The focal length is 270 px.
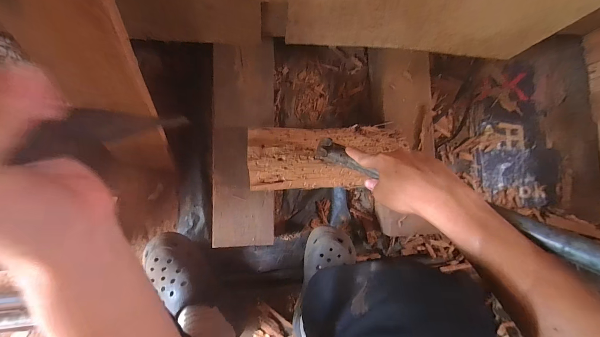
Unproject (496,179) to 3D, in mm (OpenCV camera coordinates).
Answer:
(493, 27, 673)

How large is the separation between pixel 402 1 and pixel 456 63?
31.2 centimetres

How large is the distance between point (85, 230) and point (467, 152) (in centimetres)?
75.5

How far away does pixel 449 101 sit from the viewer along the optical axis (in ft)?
2.183

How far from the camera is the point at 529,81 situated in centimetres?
71.0

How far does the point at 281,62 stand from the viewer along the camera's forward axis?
1.961 ft

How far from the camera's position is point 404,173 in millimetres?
288

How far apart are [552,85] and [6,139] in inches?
38.32

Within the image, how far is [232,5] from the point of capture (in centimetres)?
42.9

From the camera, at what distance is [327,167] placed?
479 mm

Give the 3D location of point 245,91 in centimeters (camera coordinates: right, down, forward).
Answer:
(-10.4, -14.8, 51.6)

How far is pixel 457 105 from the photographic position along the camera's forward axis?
671 mm

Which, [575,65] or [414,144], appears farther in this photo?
[575,65]

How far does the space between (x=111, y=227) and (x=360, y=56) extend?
23.63 inches

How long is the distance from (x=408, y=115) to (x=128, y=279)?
1.837ft

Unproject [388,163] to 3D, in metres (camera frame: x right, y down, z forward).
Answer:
(0.101, -0.006, 0.306)

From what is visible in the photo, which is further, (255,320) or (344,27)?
(255,320)

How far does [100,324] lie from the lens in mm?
150

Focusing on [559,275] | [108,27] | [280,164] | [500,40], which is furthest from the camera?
[500,40]

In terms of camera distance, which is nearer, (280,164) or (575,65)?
(280,164)

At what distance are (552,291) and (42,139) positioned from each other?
0.359m

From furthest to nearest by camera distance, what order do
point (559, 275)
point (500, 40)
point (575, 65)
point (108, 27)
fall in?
point (575, 65) → point (500, 40) → point (108, 27) → point (559, 275)

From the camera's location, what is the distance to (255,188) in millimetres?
480
